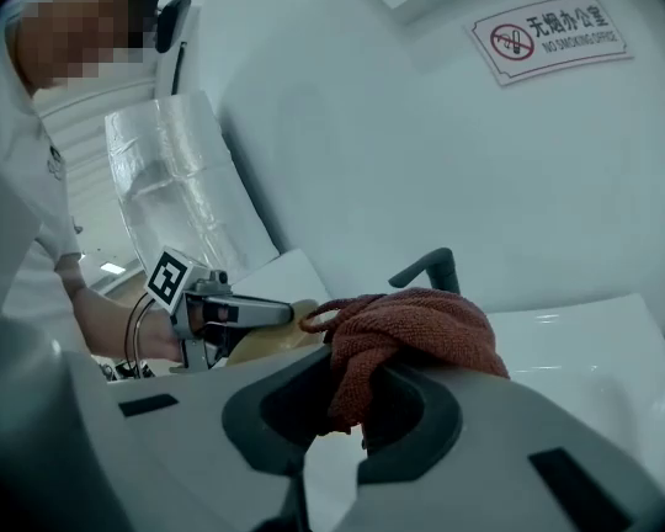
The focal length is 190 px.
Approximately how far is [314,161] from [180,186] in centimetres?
38.9

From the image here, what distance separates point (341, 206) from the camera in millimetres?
423

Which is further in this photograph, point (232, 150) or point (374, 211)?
point (232, 150)

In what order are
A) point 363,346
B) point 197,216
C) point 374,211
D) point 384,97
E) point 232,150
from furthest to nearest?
point 232,150
point 197,216
point 374,211
point 384,97
point 363,346

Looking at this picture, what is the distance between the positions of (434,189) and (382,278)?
244 mm

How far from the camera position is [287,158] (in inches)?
17.75

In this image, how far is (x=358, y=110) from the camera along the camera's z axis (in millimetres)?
287

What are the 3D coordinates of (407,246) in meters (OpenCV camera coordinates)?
(0.155, -0.039, 0.368)

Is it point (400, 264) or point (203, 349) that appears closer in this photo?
point (203, 349)

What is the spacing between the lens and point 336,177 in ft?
1.291

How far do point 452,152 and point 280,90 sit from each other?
44.4 cm

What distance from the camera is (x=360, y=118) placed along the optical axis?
0.969ft

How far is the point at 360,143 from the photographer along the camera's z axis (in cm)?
32.2

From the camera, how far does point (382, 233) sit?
39.1 centimetres

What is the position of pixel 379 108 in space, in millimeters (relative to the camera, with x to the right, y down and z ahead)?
(81, -283, 264)

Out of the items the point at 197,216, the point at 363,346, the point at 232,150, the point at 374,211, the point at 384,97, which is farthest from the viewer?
the point at 232,150

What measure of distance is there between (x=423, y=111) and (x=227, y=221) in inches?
21.54

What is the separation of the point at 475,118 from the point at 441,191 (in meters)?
0.131

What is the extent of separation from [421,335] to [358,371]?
0.035 meters

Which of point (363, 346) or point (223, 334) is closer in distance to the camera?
point (363, 346)

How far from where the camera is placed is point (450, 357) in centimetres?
7.4

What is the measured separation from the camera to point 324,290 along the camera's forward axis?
1.996ft

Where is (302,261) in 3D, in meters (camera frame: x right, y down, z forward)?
(-0.094, -0.013, 0.579)
